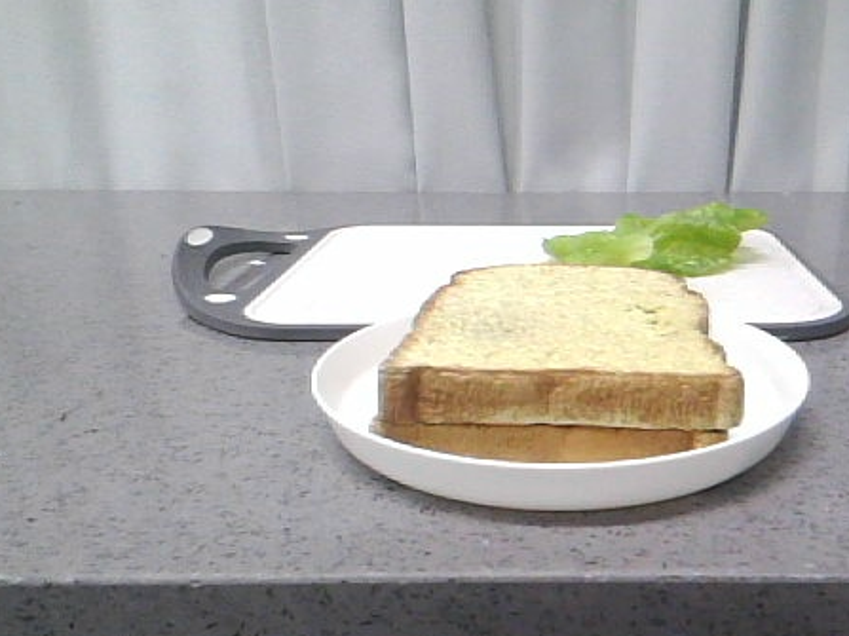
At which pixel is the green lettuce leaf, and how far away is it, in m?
(686, 242), 0.545 m
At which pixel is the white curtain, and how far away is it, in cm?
(46, 93), 81.9 cm
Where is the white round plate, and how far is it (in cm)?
(352, 373), 37.8 cm
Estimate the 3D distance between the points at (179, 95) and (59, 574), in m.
0.70
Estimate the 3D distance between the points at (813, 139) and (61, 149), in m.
0.67
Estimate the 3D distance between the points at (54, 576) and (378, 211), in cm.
64.4
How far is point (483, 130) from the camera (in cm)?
82.1
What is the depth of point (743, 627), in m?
0.27
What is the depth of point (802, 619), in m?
0.26
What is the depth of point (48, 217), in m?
0.85
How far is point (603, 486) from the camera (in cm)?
27.6
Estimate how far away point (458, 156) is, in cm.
83.1
